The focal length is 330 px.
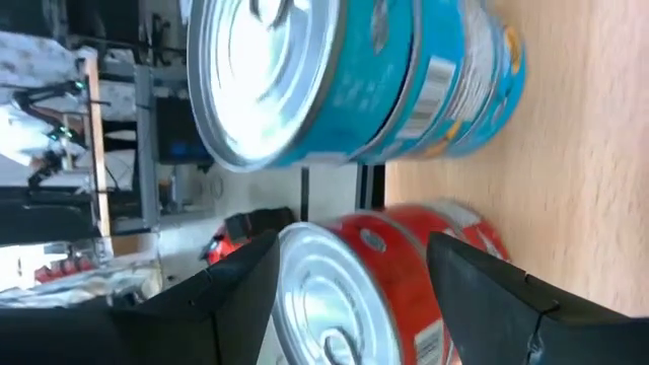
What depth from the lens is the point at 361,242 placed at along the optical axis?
120 mm

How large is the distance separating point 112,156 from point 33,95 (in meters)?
0.921

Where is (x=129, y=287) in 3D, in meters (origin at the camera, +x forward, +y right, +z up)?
(3.715, -2.259, -1.160)

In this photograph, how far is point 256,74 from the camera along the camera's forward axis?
9.8 cm

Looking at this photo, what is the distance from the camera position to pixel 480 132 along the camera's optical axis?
0.147 meters

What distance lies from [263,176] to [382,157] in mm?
2017

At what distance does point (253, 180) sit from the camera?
86.79 inches

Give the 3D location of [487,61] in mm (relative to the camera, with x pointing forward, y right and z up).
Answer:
(121, 59, 46)

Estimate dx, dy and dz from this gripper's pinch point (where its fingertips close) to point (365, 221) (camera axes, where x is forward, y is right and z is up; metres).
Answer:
(0.024, 0.005, 0.004)

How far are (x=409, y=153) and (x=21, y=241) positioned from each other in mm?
3264

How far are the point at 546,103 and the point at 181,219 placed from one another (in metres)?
3.099

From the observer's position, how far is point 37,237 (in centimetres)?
245.0

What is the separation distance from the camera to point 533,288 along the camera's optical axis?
66mm

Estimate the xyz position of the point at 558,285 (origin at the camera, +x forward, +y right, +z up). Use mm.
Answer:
(145, 103, -45)

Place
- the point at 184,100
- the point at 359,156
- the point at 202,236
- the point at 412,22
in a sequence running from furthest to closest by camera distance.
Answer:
the point at 202,236
the point at 184,100
the point at 359,156
the point at 412,22

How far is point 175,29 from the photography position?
9.340ft

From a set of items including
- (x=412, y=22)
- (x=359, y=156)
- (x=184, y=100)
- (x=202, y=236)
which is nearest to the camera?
(x=412, y=22)

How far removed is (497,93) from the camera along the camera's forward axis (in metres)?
0.134

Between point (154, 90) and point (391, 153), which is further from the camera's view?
point (154, 90)

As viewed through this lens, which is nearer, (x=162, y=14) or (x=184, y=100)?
(x=184, y=100)

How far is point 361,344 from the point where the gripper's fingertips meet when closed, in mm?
40

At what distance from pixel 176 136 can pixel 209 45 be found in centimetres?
248.9

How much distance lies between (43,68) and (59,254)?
6.780ft

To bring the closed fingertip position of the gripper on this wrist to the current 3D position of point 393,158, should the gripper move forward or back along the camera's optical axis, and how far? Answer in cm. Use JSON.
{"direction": "forward", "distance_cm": 2.0}

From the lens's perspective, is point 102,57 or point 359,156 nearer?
point 359,156

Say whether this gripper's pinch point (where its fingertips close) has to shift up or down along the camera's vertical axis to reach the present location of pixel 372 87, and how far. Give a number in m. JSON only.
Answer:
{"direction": "up", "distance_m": 0.045}

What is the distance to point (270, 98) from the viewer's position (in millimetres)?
95
